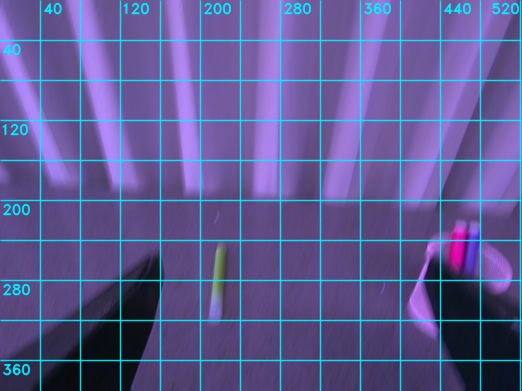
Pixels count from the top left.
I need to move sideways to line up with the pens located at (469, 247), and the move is 226mm right.
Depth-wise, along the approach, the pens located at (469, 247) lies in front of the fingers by 210mm.
